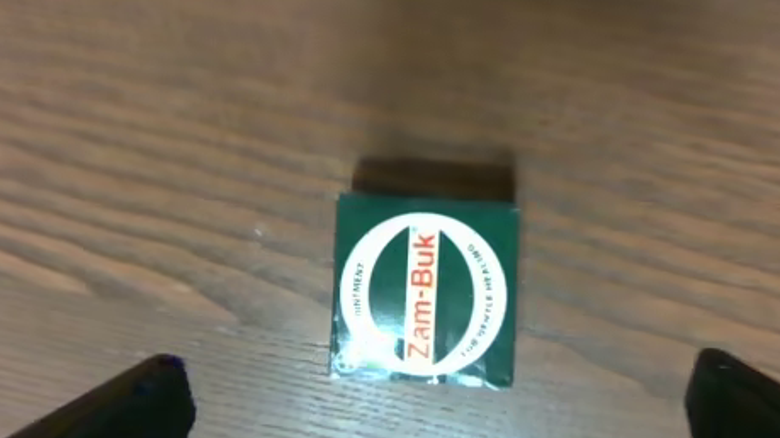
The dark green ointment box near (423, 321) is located 91 millimetres from the end effector's fingertips.
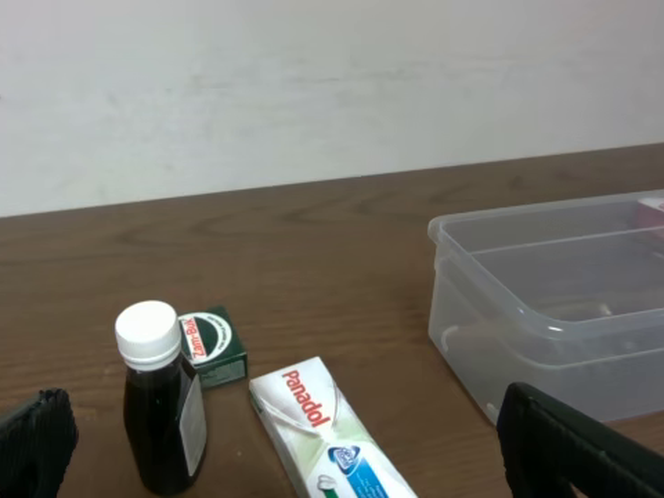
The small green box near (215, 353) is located 225 millimetres from the end effector's fingertips.
